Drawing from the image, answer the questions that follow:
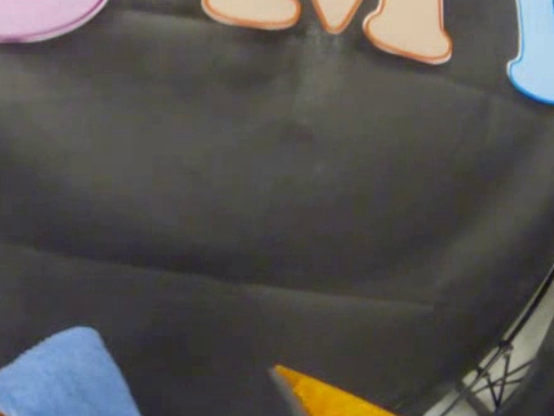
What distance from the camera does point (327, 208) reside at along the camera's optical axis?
49.5 cm

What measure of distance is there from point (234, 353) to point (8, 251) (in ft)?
1.189

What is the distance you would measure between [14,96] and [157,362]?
1.527 ft

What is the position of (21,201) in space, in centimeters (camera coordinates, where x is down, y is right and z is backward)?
(-1.0, -30.0, -40.9)

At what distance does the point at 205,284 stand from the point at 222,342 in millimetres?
118

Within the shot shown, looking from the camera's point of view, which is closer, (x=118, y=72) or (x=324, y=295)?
(x=118, y=72)

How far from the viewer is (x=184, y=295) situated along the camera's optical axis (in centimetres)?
50.1

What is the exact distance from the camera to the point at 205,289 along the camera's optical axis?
0.504 metres

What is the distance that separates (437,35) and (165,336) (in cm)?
59.0

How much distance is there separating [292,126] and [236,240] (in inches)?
6.56

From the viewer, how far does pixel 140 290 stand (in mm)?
486

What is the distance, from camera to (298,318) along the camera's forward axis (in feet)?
1.822

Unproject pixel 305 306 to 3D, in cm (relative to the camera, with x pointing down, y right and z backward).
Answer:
(15.2, 4.5, -54.9)

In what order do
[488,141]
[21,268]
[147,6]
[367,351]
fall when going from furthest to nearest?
[367,351], [488,141], [21,268], [147,6]

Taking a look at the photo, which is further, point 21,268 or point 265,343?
point 265,343

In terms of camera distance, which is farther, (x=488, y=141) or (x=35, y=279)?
(x=488, y=141)

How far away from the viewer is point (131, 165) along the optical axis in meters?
0.424

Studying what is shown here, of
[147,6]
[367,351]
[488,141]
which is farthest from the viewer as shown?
[367,351]

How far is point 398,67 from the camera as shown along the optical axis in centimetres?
45.6

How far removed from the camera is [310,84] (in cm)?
43.8

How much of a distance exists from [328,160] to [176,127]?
18.1 centimetres

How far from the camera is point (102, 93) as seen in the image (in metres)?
0.390

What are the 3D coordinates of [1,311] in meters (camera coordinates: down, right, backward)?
(0.171, -0.380, -0.455)
